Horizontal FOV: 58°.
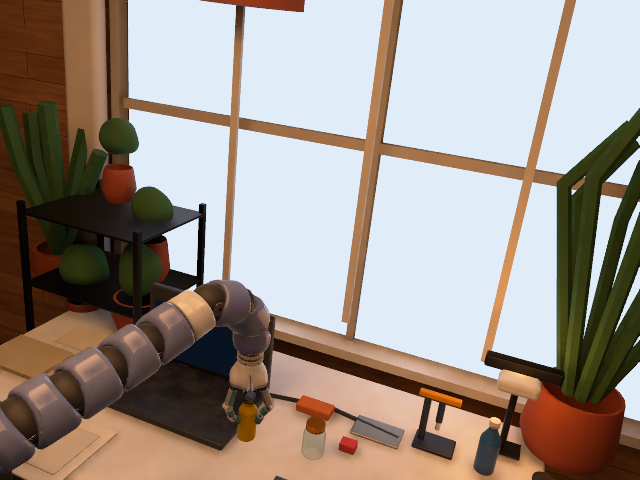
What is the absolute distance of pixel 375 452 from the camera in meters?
1.78

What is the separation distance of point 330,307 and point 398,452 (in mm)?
784

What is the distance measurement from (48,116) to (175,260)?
0.83 meters

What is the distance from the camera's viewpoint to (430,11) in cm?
196.5

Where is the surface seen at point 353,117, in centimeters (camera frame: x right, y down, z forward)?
(12.7, -46.3, 217.3)

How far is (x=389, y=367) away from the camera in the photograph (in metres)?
2.29

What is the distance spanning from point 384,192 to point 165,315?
1.31m

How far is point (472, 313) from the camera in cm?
222.1

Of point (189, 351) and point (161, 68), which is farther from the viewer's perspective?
point (161, 68)

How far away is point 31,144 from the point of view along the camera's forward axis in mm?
2536

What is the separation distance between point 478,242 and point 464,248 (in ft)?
0.19

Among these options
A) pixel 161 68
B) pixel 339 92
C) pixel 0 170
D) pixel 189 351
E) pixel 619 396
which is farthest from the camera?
pixel 0 170

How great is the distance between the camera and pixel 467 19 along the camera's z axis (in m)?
1.93

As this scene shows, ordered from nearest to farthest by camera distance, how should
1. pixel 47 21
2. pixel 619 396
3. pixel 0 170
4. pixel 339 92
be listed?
pixel 619 396 → pixel 339 92 → pixel 47 21 → pixel 0 170

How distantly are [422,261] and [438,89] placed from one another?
2.128 feet

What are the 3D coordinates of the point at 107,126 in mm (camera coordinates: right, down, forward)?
(-824, -440, 2232)

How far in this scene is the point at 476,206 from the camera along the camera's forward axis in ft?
6.88

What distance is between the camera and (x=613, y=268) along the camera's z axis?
180.5 cm

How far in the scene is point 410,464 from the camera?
5.729 feet

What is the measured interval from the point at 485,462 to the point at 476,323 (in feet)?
2.05

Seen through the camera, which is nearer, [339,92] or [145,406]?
[145,406]

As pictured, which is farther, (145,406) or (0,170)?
(0,170)

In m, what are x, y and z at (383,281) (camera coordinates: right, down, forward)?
(0.256, 0.168, 2.323)
